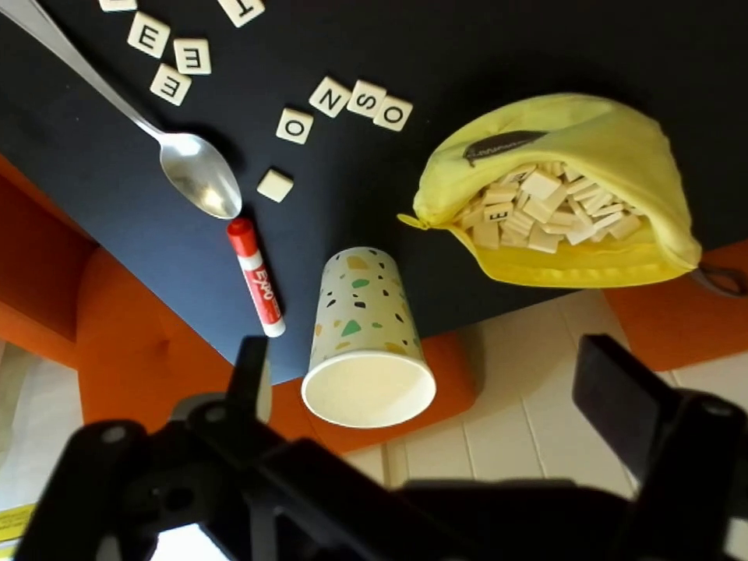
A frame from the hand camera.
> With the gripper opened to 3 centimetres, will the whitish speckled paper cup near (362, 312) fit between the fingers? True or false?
false
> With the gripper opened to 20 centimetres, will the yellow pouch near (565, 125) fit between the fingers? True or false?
true
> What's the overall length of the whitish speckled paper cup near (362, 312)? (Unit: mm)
126 millimetres
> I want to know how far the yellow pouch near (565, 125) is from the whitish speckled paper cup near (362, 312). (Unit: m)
0.162 metres
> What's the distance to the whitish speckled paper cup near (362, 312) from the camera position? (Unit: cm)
37.3 centimetres
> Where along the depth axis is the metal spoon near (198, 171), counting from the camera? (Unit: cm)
36.8 centimetres
